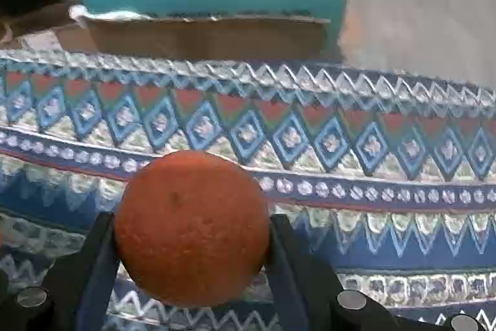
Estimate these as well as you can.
Operator: Could you tell me whether the large orange at (191, 218) would fit into a gap 3 centimetres wide? Yes or no?
Robot: no
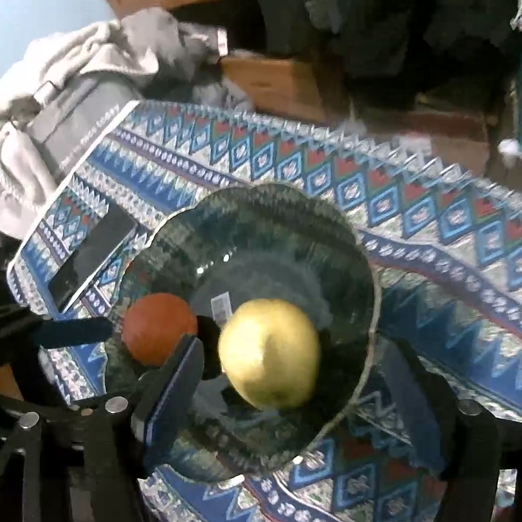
Operator: Could you tell me whether the pear at (269, 345) would fit into a gap 3 centimetres wide? Yes or no?
Robot: no
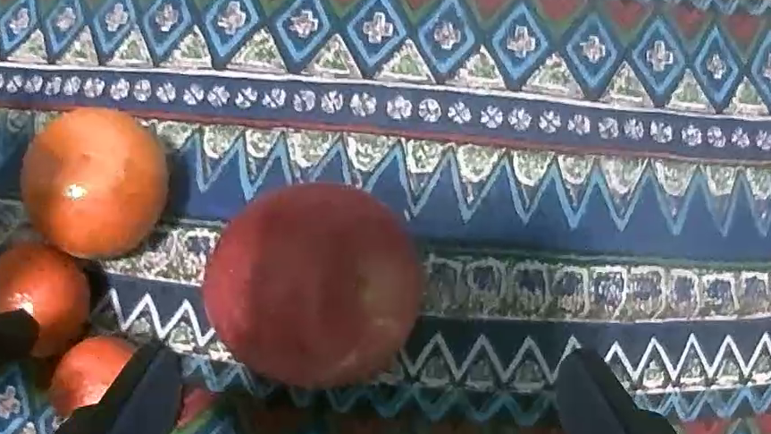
Operator: Could you tell me whether the red apple at (313, 282) would fit into a gap 4 centimetres wide? Yes or no?
Robot: no
